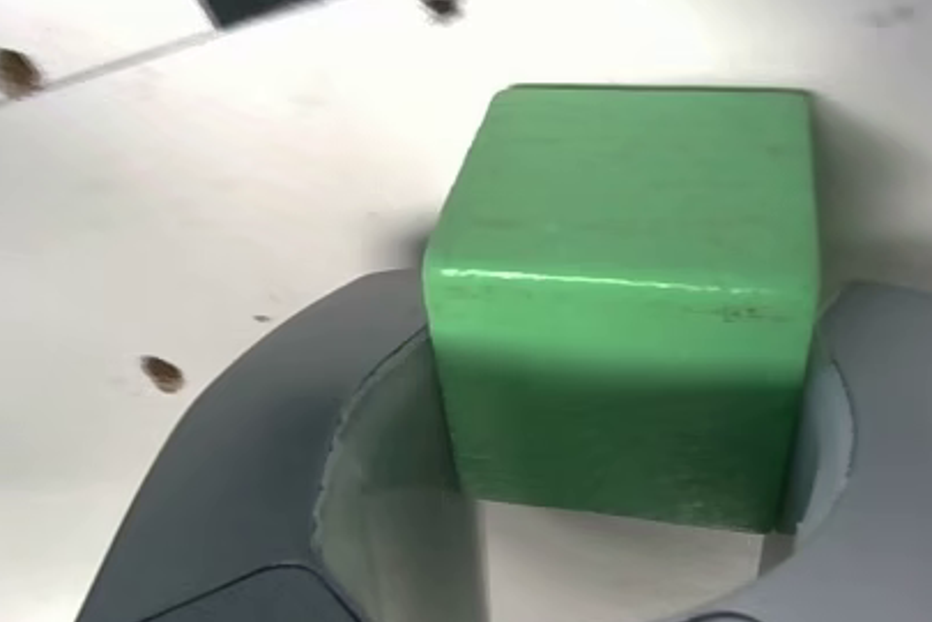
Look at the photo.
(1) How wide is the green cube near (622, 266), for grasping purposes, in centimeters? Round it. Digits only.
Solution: 4
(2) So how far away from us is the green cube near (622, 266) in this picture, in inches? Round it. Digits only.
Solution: 4
